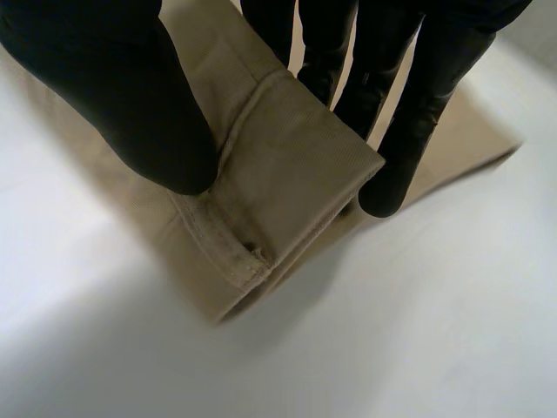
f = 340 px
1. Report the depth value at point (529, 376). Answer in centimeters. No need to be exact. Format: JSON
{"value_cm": 17}
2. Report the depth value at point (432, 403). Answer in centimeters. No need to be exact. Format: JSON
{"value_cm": 15}
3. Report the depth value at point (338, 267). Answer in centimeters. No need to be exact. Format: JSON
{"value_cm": 17}
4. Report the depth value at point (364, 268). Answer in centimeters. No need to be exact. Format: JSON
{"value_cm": 18}
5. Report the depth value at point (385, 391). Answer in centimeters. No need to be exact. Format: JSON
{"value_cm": 14}
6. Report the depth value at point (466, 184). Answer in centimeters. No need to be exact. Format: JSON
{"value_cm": 25}
